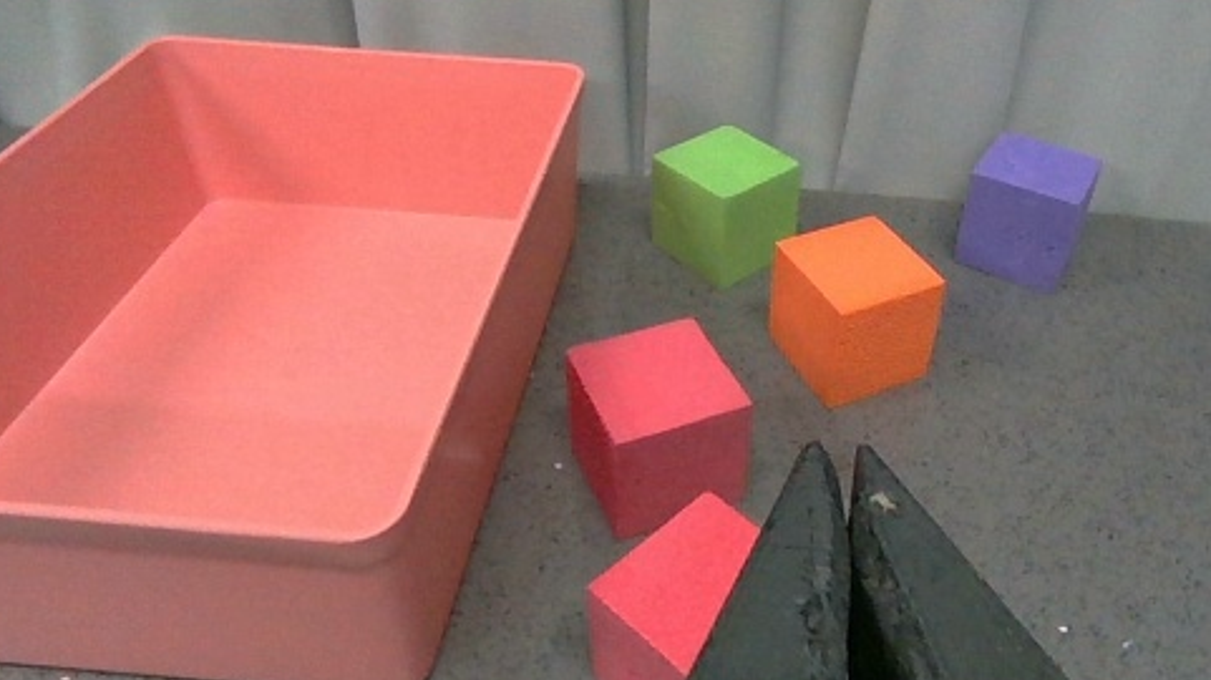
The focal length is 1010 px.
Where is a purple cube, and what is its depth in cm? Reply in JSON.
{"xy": [1030, 185], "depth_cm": 55.1}
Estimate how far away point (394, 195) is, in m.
0.60
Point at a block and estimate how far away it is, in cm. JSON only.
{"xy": [859, 298], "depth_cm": 46.4}
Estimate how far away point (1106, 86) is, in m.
0.60
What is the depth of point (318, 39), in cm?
63.6
